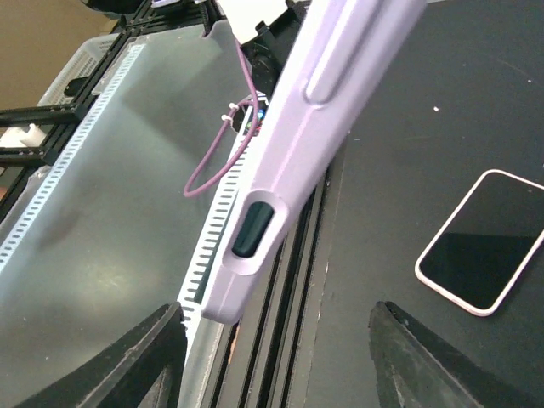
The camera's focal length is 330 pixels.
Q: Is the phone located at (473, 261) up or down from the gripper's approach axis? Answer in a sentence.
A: Go down.
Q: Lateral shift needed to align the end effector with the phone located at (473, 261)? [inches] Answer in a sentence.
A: I'd say 7.4 inches to the right.
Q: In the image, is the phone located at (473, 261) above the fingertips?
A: Yes.
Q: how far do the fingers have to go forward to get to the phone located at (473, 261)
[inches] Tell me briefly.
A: Something like 7.5 inches.
